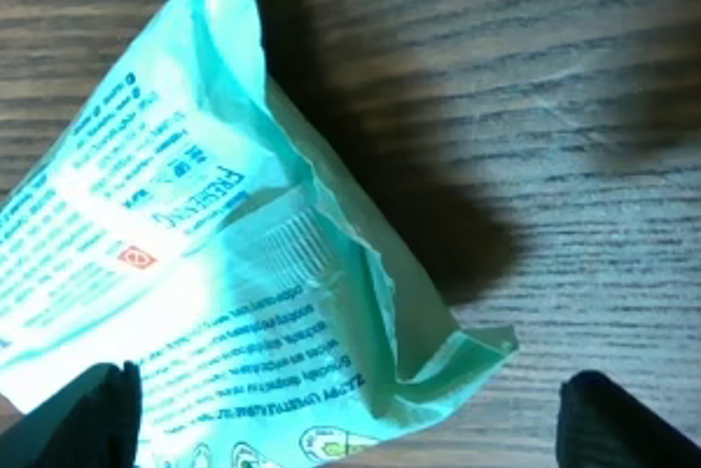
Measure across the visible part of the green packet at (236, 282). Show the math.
Real size ≈ 6.9 cm
Endpoints: (75, 122), (392, 437)
Size in pixels = √((392 − 75)² + (437 − 122)²) = 447 px
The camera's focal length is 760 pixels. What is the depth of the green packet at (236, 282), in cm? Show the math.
Distance = focal length × real size ÷ size in pixels = 760 × 6.9 ÷ 447 = 11.7 cm
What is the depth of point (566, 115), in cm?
10.8
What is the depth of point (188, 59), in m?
0.107
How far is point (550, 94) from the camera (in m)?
0.107
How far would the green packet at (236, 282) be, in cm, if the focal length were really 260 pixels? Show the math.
Distance = focal length × real size ÷ size in pixels = 260 × 6.9 ÷ 447 = 4.0 cm
